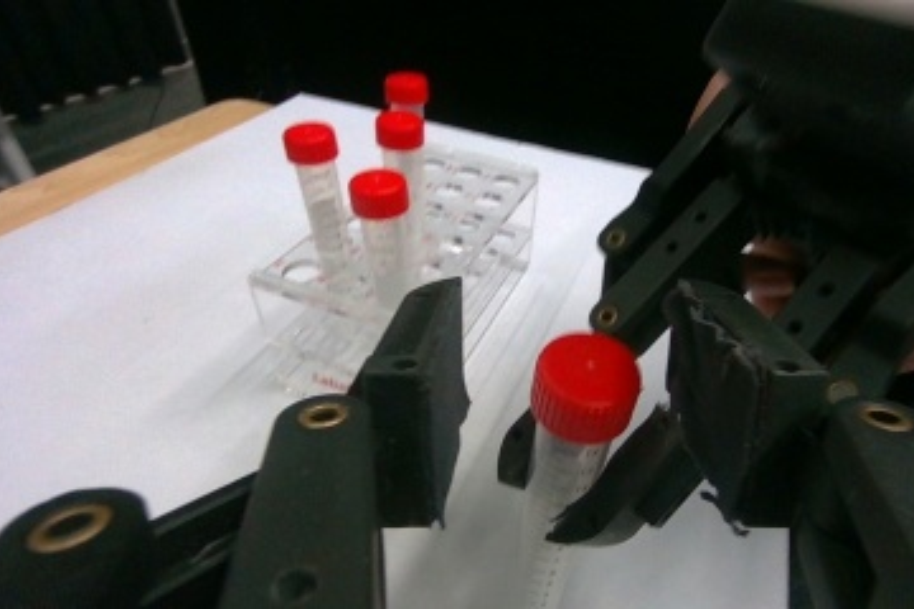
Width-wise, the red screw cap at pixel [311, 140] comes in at 2.0 cm.
